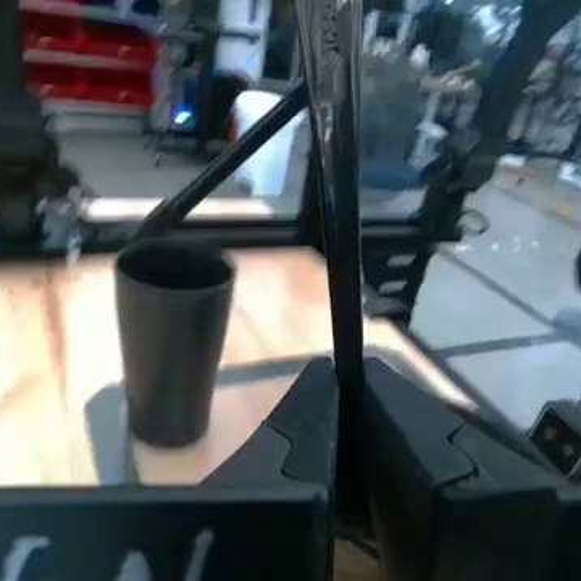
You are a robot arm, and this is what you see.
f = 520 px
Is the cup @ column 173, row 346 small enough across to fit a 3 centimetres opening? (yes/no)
no
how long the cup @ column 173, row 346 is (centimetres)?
approx. 14.4 centimetres
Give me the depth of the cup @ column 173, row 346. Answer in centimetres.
approx. 32.3 centimetres
